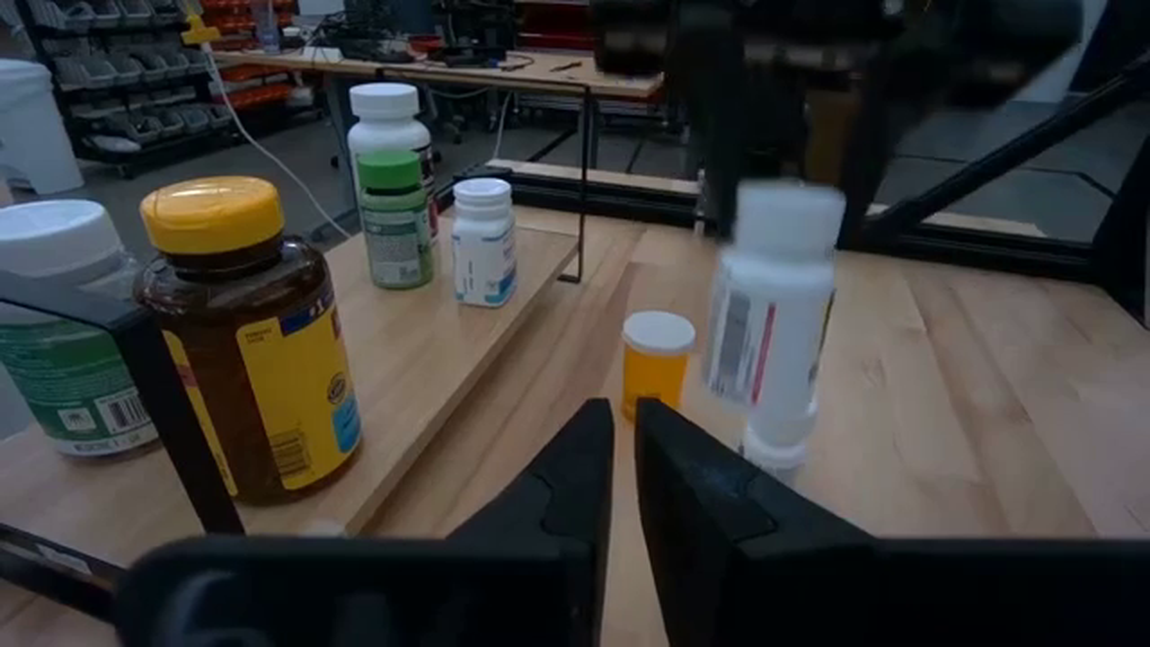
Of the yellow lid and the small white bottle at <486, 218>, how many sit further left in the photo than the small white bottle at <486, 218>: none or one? one
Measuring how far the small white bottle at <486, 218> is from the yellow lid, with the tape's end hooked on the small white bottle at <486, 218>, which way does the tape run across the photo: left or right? left
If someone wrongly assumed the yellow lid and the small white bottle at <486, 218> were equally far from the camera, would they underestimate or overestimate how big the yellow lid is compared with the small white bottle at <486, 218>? overestimate
